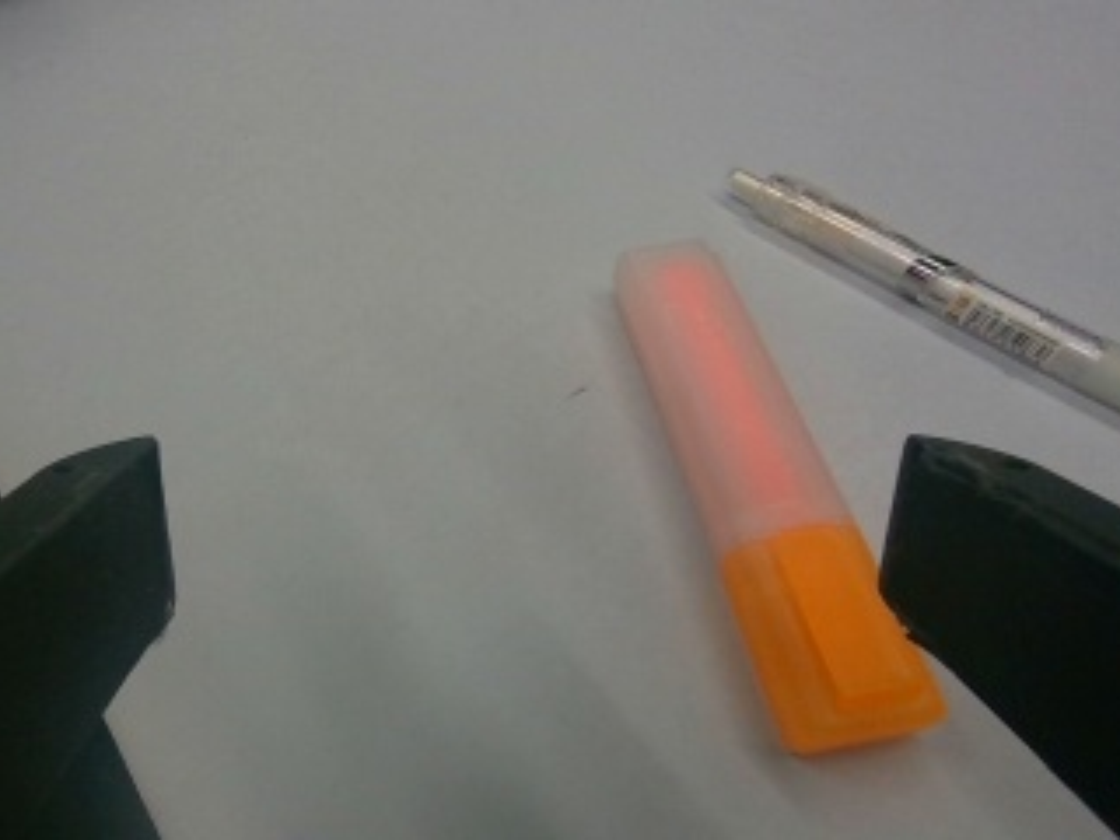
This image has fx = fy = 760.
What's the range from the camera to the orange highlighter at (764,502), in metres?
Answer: 0.148 m
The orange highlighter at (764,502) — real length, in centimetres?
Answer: 11.5 cm
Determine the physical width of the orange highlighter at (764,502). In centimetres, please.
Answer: 2.6 cm
